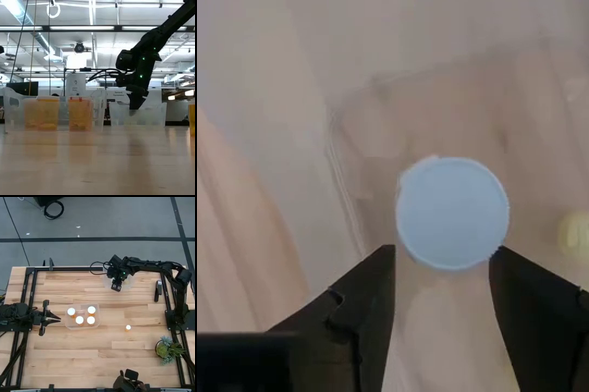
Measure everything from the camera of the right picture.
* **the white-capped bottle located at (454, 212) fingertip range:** 3 centimeters
